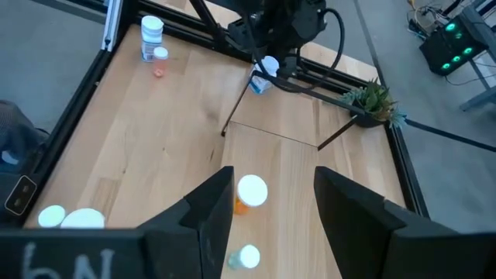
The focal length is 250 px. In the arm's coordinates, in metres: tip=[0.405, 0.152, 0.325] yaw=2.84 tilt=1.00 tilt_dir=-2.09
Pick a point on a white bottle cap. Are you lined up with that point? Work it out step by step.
White bottle cap: pixel (252, 186)
Going straight down, the gripper lands at: (180, 272)
Error right in the picture: about 0.073 m
Error up in the picture: about 0.100 m
Picture right, in the arm's axes = (cos(yaw), sin(yaw)) = (cos(2.84), sin(2.84)) = (-0.955, 0.297)
Picture up, in the arm's axes = (-sin(yaw), cos(yaw)) = (-0.297, -0.955)
Move = error right * picture right + error up * picture up = 0.073 * (-0.955, 0.297) + 0.100 * (-0.297, -0.955) = (-0.099, -0.074) m
New position = tip + move = (0.405, 0.152) + (-0.099, -0.074) = (0.306, 0.078) m
Length of the move = sqrt((-0.099)^2 + (-0.074)^2) = 0.124 m
Lined up (within 0.02 m)? 0.124 >= 0.02, so no
